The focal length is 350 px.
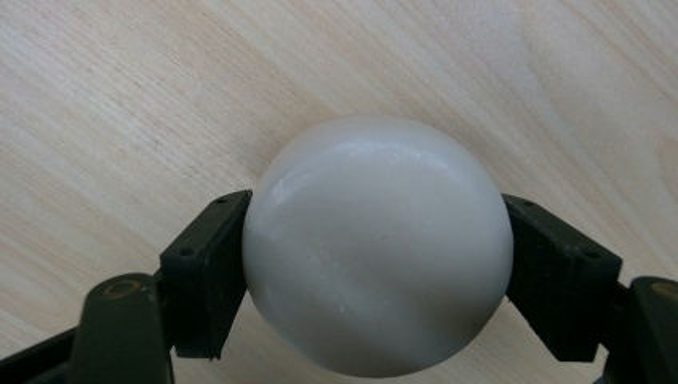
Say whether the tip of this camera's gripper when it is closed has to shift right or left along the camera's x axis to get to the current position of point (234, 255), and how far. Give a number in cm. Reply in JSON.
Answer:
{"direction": "left", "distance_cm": 3.3}

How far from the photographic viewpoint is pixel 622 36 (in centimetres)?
11.3

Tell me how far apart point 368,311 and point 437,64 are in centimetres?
8.3

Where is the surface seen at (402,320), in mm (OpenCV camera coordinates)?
(14, 29, 79)

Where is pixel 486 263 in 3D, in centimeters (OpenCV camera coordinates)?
(3.3, 1.6, 7.7)

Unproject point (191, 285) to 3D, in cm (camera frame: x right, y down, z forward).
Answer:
(-2.8, 1.8, 6.6)

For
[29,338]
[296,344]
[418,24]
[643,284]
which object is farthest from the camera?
[29,338]

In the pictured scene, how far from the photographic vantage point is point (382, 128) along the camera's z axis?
0.08 metres

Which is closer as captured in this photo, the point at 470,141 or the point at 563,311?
the point at 563,311

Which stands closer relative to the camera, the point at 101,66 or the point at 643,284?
the point at 643,284

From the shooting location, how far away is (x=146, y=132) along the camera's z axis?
0.12 meters

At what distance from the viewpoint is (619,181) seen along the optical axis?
12.6cm

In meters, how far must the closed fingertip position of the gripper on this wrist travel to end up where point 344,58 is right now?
0.05

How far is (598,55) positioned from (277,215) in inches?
4.66

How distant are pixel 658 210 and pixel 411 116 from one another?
9.9 cm

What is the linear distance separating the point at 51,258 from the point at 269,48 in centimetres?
11.7

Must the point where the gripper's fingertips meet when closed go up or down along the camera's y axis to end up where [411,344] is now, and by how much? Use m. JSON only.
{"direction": "down", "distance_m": 0.029}

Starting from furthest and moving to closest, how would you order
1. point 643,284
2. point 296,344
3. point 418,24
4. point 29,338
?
point 29,338, point 418,24, point 296,344, point 643,284

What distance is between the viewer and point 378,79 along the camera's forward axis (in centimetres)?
11.7

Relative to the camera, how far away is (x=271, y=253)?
0.08 metres

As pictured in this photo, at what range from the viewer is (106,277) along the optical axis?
137 mm

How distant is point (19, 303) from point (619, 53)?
9.51 inches

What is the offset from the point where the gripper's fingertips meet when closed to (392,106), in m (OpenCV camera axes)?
(0.010, -0.036, 0.007)

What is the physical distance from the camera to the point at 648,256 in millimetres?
133

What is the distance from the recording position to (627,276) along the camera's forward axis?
0.444ft

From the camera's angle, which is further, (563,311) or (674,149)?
(674,149)
